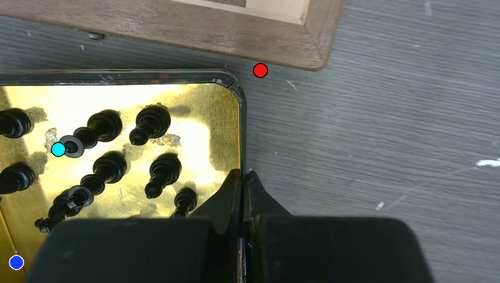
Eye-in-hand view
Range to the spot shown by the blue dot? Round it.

about 0.19 m

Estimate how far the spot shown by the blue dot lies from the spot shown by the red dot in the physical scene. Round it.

about 0.23 m

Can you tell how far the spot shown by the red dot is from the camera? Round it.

about 0.17 m

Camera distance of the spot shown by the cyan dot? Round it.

about 0.16 m

